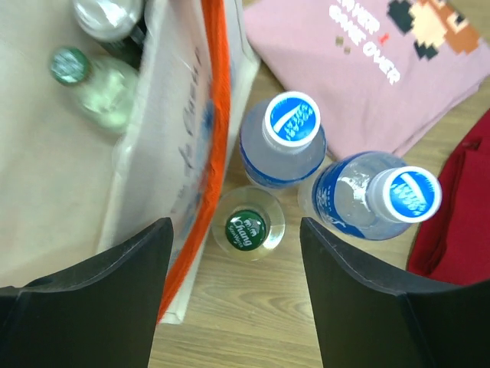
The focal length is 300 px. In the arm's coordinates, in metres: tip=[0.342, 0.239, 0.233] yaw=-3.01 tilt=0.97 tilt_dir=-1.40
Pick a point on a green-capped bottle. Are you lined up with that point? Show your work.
Green-capped bottle: pixel (249, 224)
Spot straight below the gripper: (242, 222)
Error right in the image ≈ 0.005 m
Error up in the image ≈ -0.001 m
Image right, in the arm's axes = (cos(yaw), sin(yaw)) = (cos(-3.01), sin(-3.01)) = (-0.991, -0.131)
Image up, in the arm's axes = (-sin(yaw), cos(yaw)) = (0.131, -0.991)
Move = error right * image right + error up * image up = 0.005 * (-0.991, -0.131) + (-0.001) * (0.131, -0.991) = (-0.005, 0.000) m
Goal = tip + move = (0.342, 0.239) + (-0.005, 0.000) = (0.337, 0.239) m
Distance to move = sqrt((-0.005)^2 + 0.000^2) = 0.005 m
Lined up (within 0.02 m)? 0.005 < 0.02, so yes
